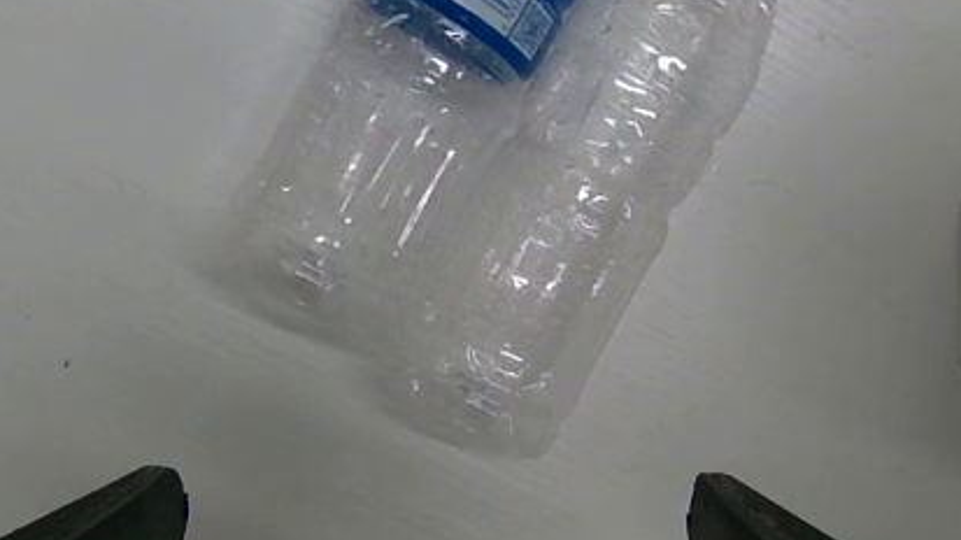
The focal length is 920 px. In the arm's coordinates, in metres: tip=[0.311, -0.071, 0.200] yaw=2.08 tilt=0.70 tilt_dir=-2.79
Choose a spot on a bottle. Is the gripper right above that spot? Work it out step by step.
Bottle: at (645, 82)
Where the gripper would land: (388, 332)
Error right in the image ≈ 0.074 m
Error up in the image ≈ 0.080 m
Image right, in the arm's axes = (cos(yaw), sin(yaw)) = (cos(2.08), sin(2.08)) = (-0.487, 0.873)
Image up, in the arm's axes = (-sin(yaw), cos(yaw)) = (-0.873, -0.487)
Move = error right · image right + error up · image up = 0.074 · (-0.487, 0.873) + 0.080 · (-0.873, -0.487) = (-0.106, 0.026) m
Goal = tip + move = (0.311, -0.071) + (-0.106, 0.026) = (0.205, -0.045) m
Length of the move = √((-0.106)² + 0.026²) = 0.109 m
Lined up (within 0.02 m)? 0.109 ≥ 0.02, so no
